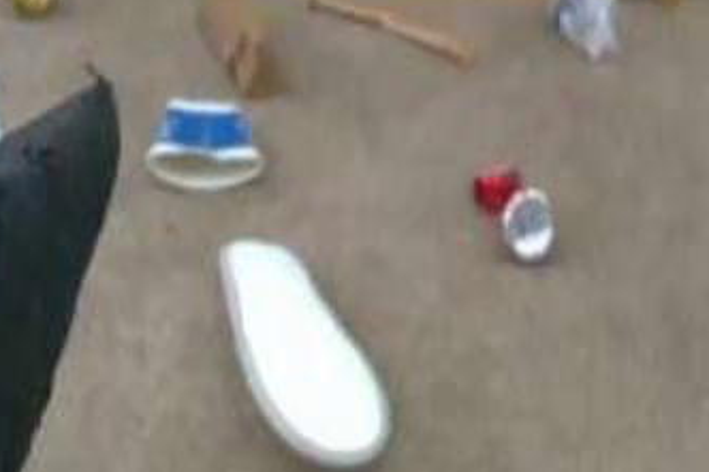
Estimate the camera's range to the slipper near (319, 396).
Options: 1491 mm | 819 mm | 2715 mm
819 mm
Width of the slipper near (319, 396) please.
Options: 92 mm | 48 mm
92 mm
